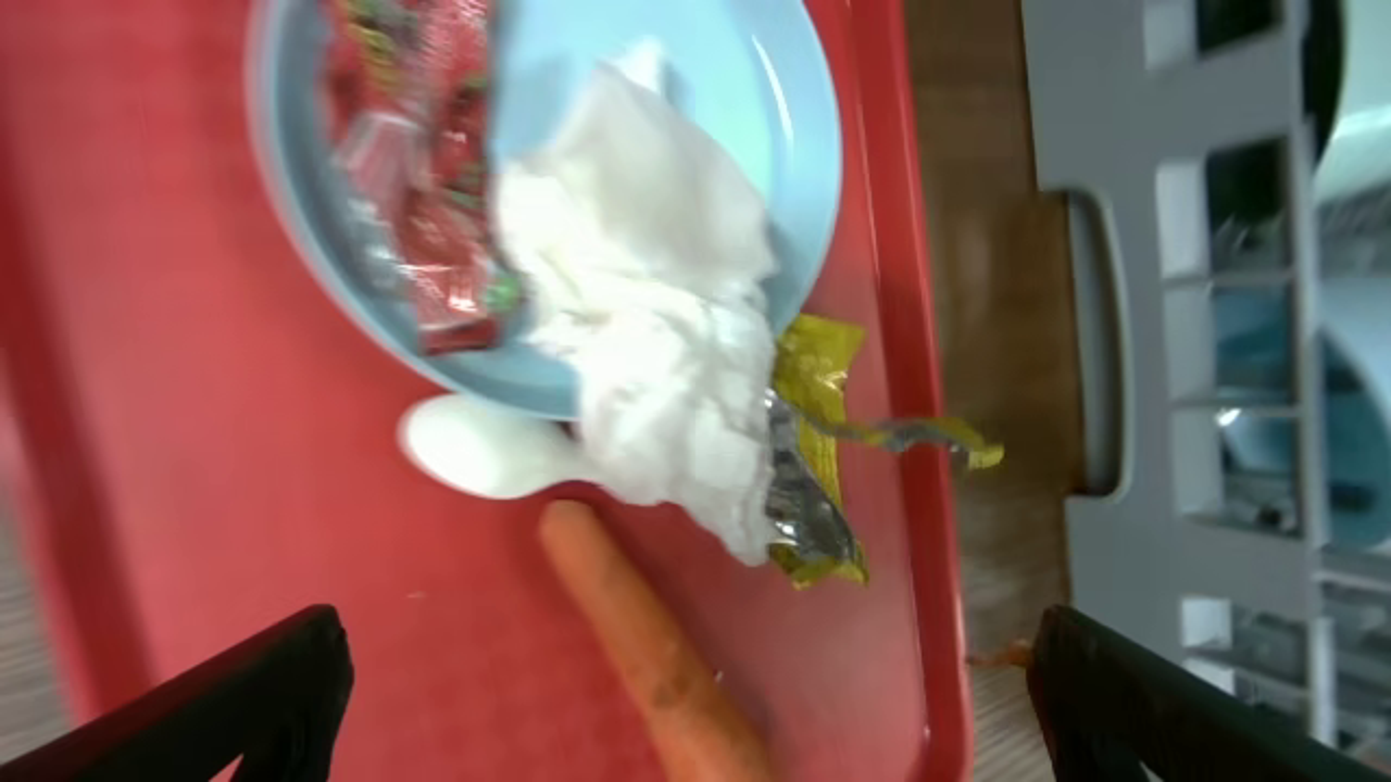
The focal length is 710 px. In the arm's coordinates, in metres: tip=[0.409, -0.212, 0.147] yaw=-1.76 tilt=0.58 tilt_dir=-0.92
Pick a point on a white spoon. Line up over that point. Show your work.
White spoon: pixel (500, 455)
Going straight down, the gripper lands at: (513, 481)
Error right in the picture ~ -0.004 m
Error up in the picture ~ 0.009 m
Picture right, in the arm's axes = (cos(yaw), sin(yaw)) = (cos(-1.76), sin(-1.76)) = (-0.188, -0.982)
Picture up, in the arm's axes = (-sin(yaw), cos(yaw)) = (0.982, -0.188)
Move = error right * picture right + error up * picture up = -0.004 * (-0.188, -0.982) + 0.009 * (0.982, -0.188) = (0.010, 0.002) m
Goal = tip + move = (0.409, -0.212) + (0.010, 0.002) = (0.419, -0.210) m
Distance to move = sqrt(0.010**2 + 0.002**2) = 0.010 m
Lined up before moving (within 0.02 m)? 0.010 < 0.02, so yes
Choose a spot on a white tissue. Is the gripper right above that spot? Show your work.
White tissue: pixel (631, 205)
Going straight down, the gripper lands at: (513, 481)
Error right in the picture ~ 0.026 m
Error up in the picture ~ 0.083 m
Picture right, in the arm's axes = (cos(yaw), sin(yaw)) = (cos(-1.76), sin(-1.76)) = (-0.188, -0.982)
Picture up, in the arm's axes = (-sin(yaw), cos(yaw)) = (0.982, -0.188)
Move = error right * picture right + error up * picture up = 0.026 * (-0.188, -0.982) + 0.083 * (0.982, -0.188) = (0.077, -0.041) m
Goal = tip + move = (0.409, -0.212) + (0.077, -0.041) = (0.486, -0.253) m
Distance to move = sqrt(0.077**2 + (-0.041)**2) = 0.087 m
Lined up (within 0.02 m)? 0.087 >= 0.02, so no
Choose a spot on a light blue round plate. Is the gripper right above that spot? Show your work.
Light blue round plate: pixel (750, 74)
Going straight down, the gripper lands at: (513, 481)
Error right in the picture ~ 0.086 m
Error up in the picture ~ 0.146 m
Picture right, in the arm's axes = (cos(yaw), sin(yaw)) = (cos(-1.76), sin(-1.76)) = (-0.188, -0.982)
Picture up, in the arm's axes = (-sin(yaw), cos(yaw)) = (0.982, -0.188)
Move = error right * picture right + error up * picture up = 0.086 * (-0.188, -0.982) + 0.146 * (0.982, -0.188) = (0.127, -0.112) m
Goal = tip + move = (0.409, -0.212) + (0.127, -0.112) = (0.536, -0.324) m
Distance to move = sqrt(0.127**2 + (-0.112)**2) = 0.169 m
Lined up (within 0.02 m)? 0.169 >= 0.02, so no
